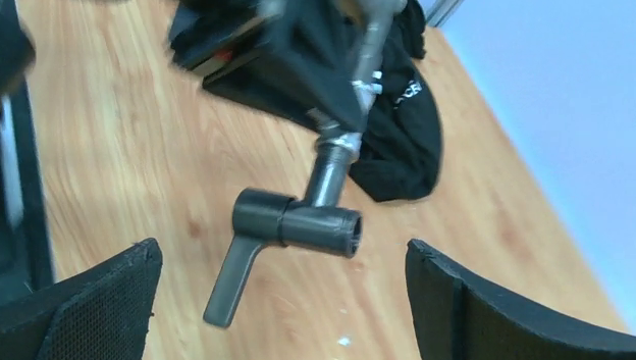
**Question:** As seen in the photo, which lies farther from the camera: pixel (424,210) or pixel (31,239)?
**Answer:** pixel (424,210)

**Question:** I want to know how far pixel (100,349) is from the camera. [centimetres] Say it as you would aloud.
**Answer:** ten centimetres

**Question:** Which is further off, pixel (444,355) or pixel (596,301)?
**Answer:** pixel (596,301)

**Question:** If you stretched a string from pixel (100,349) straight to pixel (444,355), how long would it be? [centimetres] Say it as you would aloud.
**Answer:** nine centimetres

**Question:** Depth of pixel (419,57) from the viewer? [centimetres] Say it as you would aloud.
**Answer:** seventy-five centimetres

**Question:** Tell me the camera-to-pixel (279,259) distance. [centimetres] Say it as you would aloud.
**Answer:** forty-two centimetres

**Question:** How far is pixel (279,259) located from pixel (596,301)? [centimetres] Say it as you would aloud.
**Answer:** forty-nine centimetres

